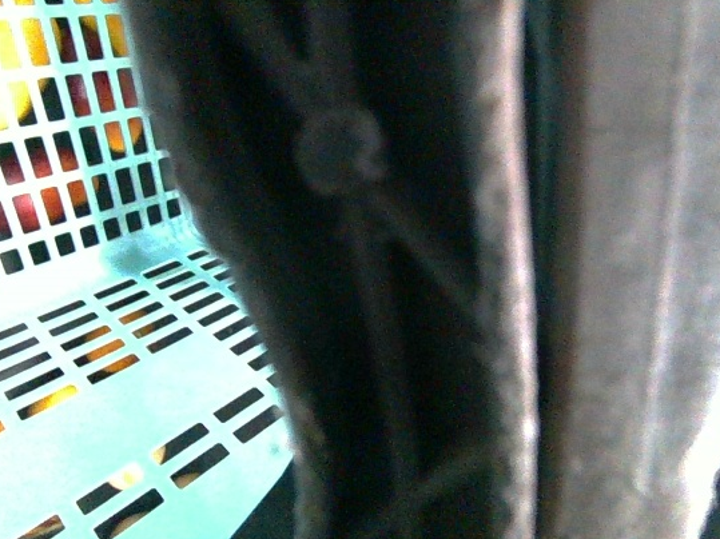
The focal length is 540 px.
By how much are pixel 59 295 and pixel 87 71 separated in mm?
119

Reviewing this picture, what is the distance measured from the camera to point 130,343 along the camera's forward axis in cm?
25.2

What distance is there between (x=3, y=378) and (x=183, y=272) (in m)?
0.104

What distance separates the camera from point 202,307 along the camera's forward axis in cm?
27.5

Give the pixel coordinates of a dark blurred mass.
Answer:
(384, 267)

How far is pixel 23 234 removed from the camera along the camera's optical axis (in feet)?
0.881

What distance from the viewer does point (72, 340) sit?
255 millimetres

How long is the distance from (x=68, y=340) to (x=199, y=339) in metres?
0.062

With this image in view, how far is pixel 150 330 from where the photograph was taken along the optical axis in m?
0.261

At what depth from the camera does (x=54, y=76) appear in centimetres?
24.9

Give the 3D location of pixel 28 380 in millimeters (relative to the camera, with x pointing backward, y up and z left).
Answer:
(-231, -48, 142)

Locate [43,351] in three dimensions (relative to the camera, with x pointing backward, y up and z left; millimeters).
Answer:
(-248, -38, 147)

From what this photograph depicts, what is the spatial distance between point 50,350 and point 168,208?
106mm

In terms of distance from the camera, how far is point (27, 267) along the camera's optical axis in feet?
0.904

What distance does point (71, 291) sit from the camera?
11.54 inches
